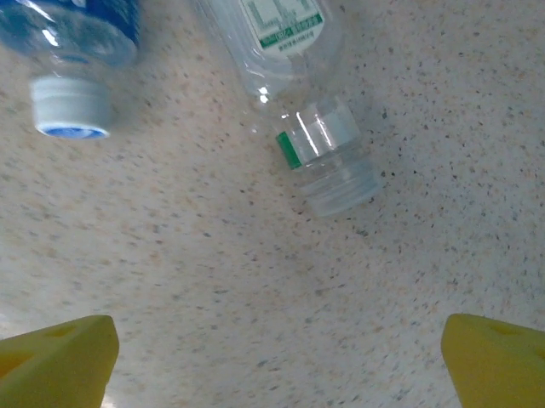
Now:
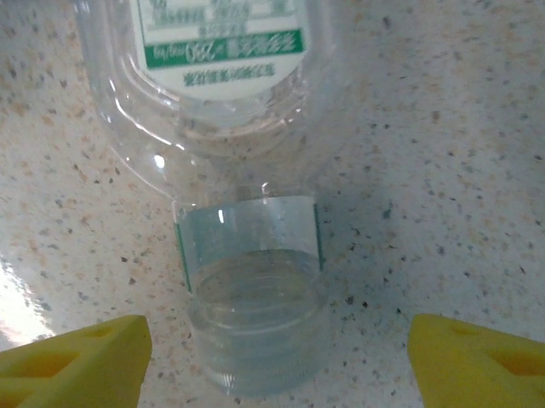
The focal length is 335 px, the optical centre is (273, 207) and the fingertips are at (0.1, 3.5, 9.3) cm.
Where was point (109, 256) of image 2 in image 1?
[233, 191]
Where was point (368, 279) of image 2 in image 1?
[389, 158]
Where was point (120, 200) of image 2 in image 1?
[229, 156]
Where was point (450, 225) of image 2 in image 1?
[424, 110]
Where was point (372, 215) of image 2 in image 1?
[376, 119]
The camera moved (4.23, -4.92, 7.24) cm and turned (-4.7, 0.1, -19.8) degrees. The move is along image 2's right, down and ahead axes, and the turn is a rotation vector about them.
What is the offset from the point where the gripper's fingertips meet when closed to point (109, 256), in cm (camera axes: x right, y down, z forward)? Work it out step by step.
In image 1: (233, 191)
Lens distortion: small
With the camera's turn undone = (233, 191) rotated by (4.7, -0.1, 19.8) degrees = (245, 151)
Parallax in x = 245 - 109 = 136 px
Pixels from centre = 245 - 273 = -28 px
Depth = (focal length * move right - pixels from centre * move ahead) / parallax = (335 * 4.23 - (-28) * 7.24) / 136 = (1417.05 - (-202.72)) / 136 = 1619.77 / 136 = 11.9 cm
Right of the camera = (x - centre x) * depth / focal length = (109 - 273) * 11.9 / 335 = -5.8 cm
Down from the camera = (y - centre y) * depth / focal length = (256 - 207) * 11.9 / 335 = 1.7 cm
Offset = (right, down, depth) - fingertips = (-5.8, 1.7, 11.9) - (0.1, 3.5, 9.3) = (-5.9, -1.8, 2.6) cm
Would closing now pinch that exact spot? no
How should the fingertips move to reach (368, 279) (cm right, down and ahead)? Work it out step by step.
In image 1: (389, 158)
Lens distortion: small
With the camera's turn undone = (389, 158) rotated by (4.7, -0.1, 19.8) degrees = (404, 173)
Parallax in y = 173 - 279 = -106 px
Pixels from centre = 173 - 207 = -34 px
Depth = (focal length * move down - pixels from centre * move ahead) / parallax = (335 * (-4.92) - (-34) * 7.24) / (-106) = (-1648.2 - (-246.16)) / (-106) = -1402.04 / (-106) = 13.2 cm
Right of the camera = (x - centre x) * depth / focal length = (368 - 273) * 13.2 / 335 = 3.7 cm
Down from the camera = (y - centre y) * depth / focal length = (279 - 207) * 13.2 / 335 = 2.8 cm
Offset = (right, down, depth) - fingertips = (3.7, 2.8, 13.2) - (0.1, 3.5, 9.3) = (3.6, -0.7, 3.9) cm
Would closing now pinch that exact spot? no
